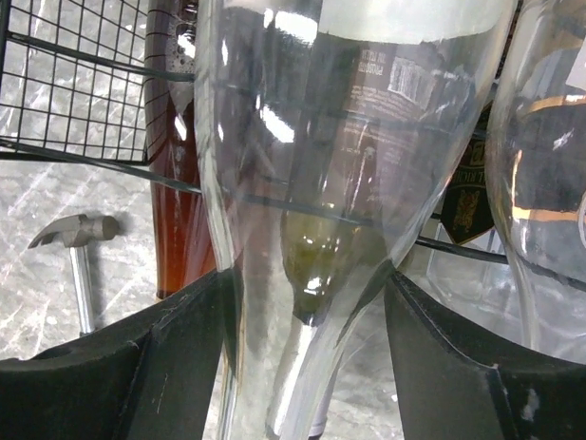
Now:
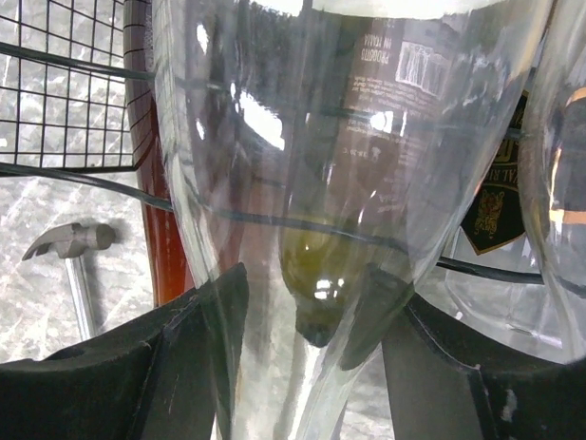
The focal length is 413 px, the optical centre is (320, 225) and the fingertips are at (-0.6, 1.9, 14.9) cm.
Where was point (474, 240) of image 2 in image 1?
[452, 234]
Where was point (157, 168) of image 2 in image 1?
[169, 164]
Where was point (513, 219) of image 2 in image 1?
[485, 214]
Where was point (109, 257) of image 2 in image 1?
[112, 248]
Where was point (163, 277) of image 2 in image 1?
[168, 264]
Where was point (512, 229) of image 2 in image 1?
[484, 223]
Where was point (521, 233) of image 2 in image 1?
[491, 225]
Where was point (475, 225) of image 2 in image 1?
[454, 221]
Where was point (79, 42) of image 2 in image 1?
[104, 45]
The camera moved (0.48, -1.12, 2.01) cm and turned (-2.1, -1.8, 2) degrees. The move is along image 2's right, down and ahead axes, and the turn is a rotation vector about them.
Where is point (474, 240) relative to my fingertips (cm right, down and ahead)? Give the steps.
Same point in image 1: (452, 234)
Lens distortion: small
With the camera's turn undone = (452, 234) rotated by (2.1, 1.8, -2) degrees = (466, 214)
Shift in y = 214 - 240 = -26 px
Pixels from centre = 214 - 225 = -11 px
Depth = (focal length * move down - pixels from centre * move ahead) / shift = (413 * (-1.12) - (-11) * 2.01) / (-26) = (-462.56 - (-22.11)) / (-26) = -440.45 / (-26) = 16.9 cm
Right of the camera = (x - centre x) * depth / focal length = (474 - 320) * 16.9 / 413 = 6.3 cm
Down from the camera = (y - centre y) * depth / focal length = (240 - 225) * 16.9 / 413 = 0.6 cm
Offset = (right, down, depth) - fingertips = (6.3, 0.6, 16.9) - (-0.6, 1.9, 14.9) = (6.9, -1.3, 2.0) cm
Is that point where the fingertips would close? no
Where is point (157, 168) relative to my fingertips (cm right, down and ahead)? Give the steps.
Same point in image 1: (169, 164)
Lens distortion: small
With the camera's turn undone = (169, 164) rotated by (2.1, 1.8, -2) degrees = (180, 154)
Shift in x = 180 - 157 = 23 px
Pixels from centre = 180 - 320 = -140 px
Depth = (focal length * move right - pixels from centre * move ahead) / shift = (413 * 0.48 - (-140) * 2.01) / 23 = (198.24 - (-281.4)) / 23 = 479.64 / 23 = 20.9 cm
Right of the camera = (x - centre x) * depth / focal length = (157 - 320) * 20.9 / 413 = -8.2 cm
Down from the camera = (y - centre y) * depth / focal length = (168 - 225) * 20.9 / 413 = -2.9 cm
Offset = (right, down, depth) - fingertips = (-8.2, -2.9, 20.9) - (-0.6, 1.9, 14.9) = (-7.6, -4.8, 6.0) cm
Is that point where the fingertips would close? no
